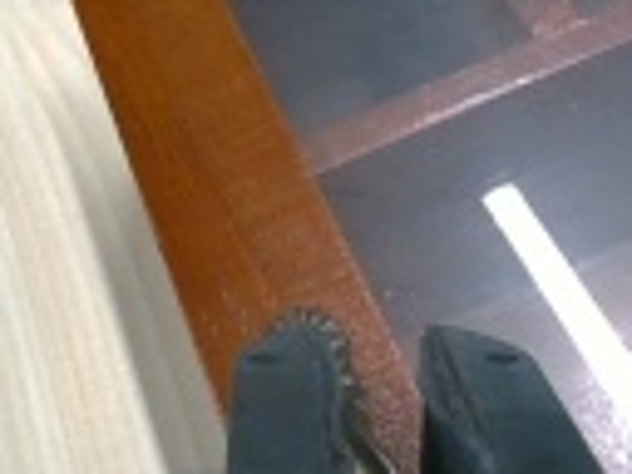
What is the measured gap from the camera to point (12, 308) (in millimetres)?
219

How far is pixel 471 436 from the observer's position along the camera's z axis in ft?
0.28

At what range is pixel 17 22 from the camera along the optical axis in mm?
273

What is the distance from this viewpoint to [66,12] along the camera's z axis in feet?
0.89

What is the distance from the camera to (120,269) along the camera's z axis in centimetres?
21.9
